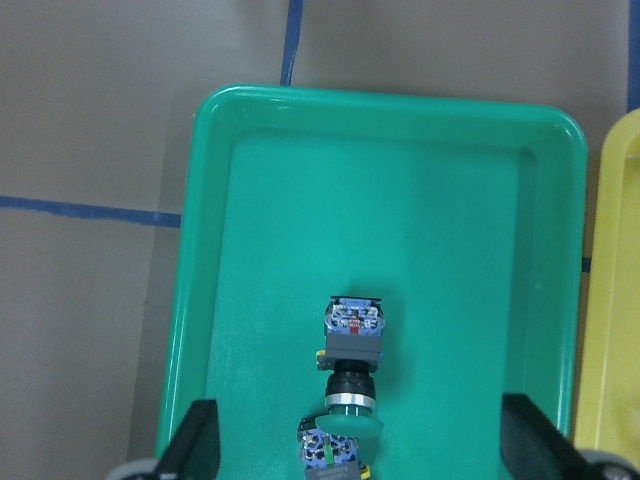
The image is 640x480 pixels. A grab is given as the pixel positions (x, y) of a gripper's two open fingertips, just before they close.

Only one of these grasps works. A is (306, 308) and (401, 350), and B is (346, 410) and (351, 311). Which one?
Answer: A

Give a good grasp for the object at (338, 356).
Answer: [[300, 357], [398, 364]]

